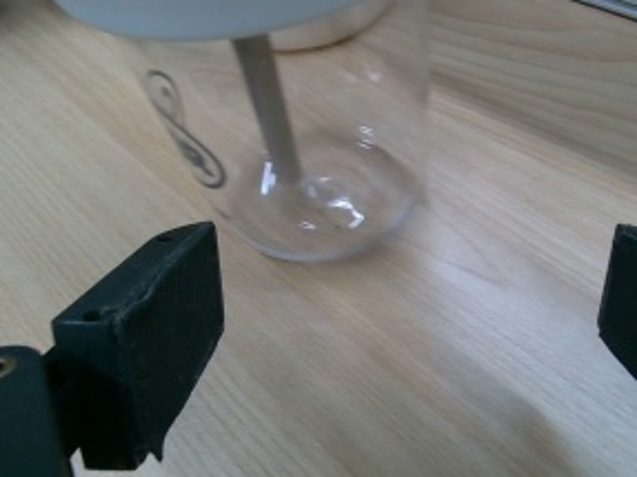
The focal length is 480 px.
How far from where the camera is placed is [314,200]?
6.61 inches

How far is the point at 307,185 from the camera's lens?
0.562ft

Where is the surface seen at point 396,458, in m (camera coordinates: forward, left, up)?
(0.117, -0.019, -0.054)

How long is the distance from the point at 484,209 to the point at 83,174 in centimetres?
15.5

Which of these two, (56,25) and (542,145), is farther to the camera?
(56,25)

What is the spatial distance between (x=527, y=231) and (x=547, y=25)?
0.12m

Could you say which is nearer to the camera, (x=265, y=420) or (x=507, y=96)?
(x=265, y=420)

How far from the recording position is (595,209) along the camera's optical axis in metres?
0.15

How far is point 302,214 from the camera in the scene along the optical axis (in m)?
0.17

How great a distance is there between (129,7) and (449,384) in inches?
4.53

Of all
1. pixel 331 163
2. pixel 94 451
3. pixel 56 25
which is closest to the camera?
pixel 94 451

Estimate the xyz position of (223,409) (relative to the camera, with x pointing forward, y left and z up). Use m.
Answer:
(0.133, 0.025, -0.046)

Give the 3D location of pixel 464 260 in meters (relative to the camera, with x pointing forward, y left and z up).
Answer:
(0.145, -0.045, -0.007)

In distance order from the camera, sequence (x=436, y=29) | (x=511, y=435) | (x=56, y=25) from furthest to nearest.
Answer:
(x=56, y=25), (x=436, y=29), (x=511, y=435)

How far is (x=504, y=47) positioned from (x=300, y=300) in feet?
0.47

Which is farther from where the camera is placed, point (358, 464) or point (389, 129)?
point (389, 129)

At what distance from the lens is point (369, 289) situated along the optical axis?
0.15m

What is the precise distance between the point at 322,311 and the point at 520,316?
0.06 m

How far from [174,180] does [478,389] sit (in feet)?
0.43

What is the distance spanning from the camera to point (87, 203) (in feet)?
0.63

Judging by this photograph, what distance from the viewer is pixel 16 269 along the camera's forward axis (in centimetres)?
17.7

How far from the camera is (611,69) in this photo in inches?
7.17

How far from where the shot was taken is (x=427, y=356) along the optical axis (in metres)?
0.13
